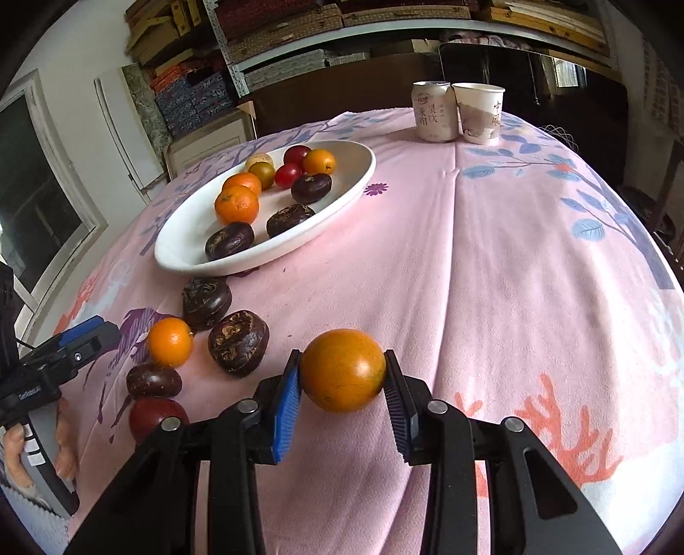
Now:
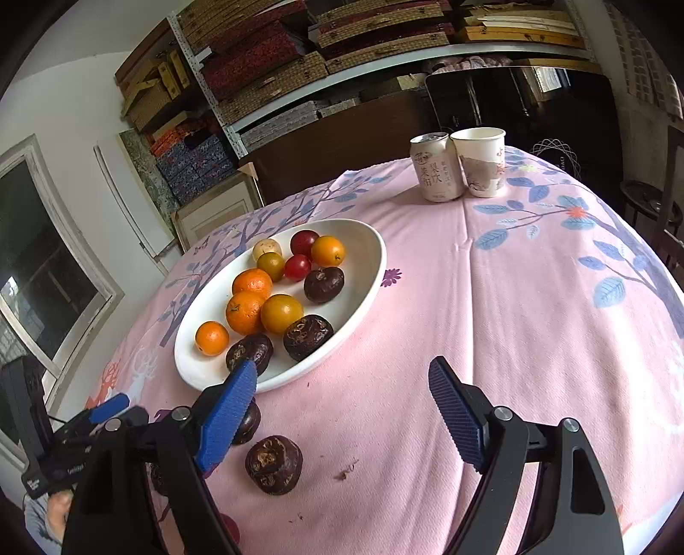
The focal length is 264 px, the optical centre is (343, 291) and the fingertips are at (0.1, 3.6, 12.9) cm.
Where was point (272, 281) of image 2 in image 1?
[262, 186]
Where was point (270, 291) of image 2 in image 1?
[259, 194]
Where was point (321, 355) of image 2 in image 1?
[301, 230]
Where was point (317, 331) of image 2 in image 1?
[301, 213]
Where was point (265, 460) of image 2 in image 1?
[230, 332]
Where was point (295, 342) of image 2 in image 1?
[278, 222]
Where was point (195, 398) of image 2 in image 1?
[168, 292]
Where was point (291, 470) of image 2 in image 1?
[255, 343]
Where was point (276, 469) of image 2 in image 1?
[240, 339]
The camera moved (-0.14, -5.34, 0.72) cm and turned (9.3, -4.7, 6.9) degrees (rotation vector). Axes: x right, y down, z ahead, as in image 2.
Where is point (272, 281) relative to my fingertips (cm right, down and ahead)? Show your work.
In image 1: (262, 186)
Lens distortion: too large to triangulate
Depth by eye ≈ 31.3 cm
Right of the camera ≈ -8.7 cm
Down from the camera ≈ -1.3 cm
From the fingertips = (right, down, depth) - fingertips = (-8.7, -1.3, 31.3) - (0.1, 3.6, 12.9) = (-8.8, -4.9, 18.4) cm
Between the fingers? no
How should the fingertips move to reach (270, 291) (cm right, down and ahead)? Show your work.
In image 1: (259, 194)
Lens distortion: too large to triangulate
Depth by eye ≈ 29.0 cm
Right of the camera ≈ -8.2 cm
Down from the camera ≈ 0.0 cm
From the fingertips = (right, down, depth) - fingertips = (-8.2, 0.0, 29.0) - (0.1, 3.6, 12.9) = (-8.3, -3.6, 16.1) cm
Between the fingers? no
